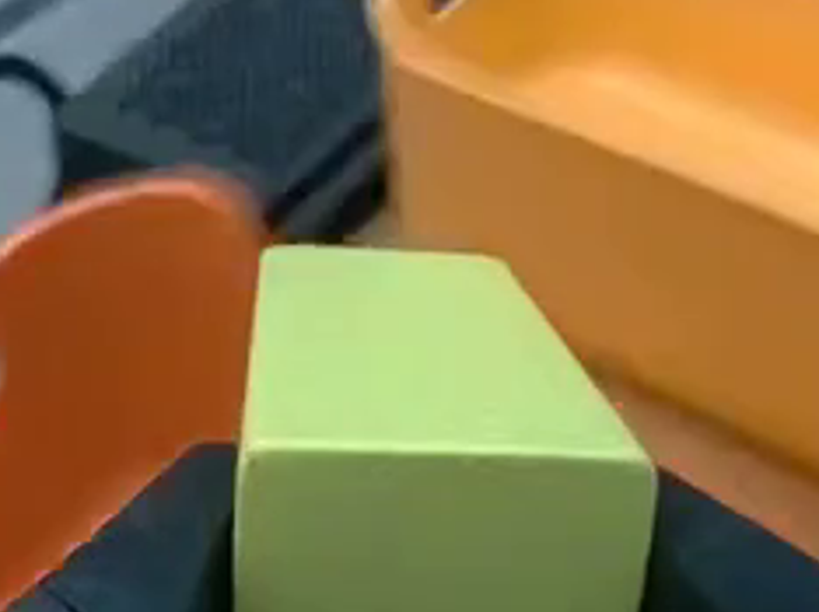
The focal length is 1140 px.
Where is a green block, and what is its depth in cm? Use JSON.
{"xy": [435, 526], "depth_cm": 8.1}
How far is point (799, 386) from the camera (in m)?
0.252
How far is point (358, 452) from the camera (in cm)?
7.9
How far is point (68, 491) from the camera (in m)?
0.238
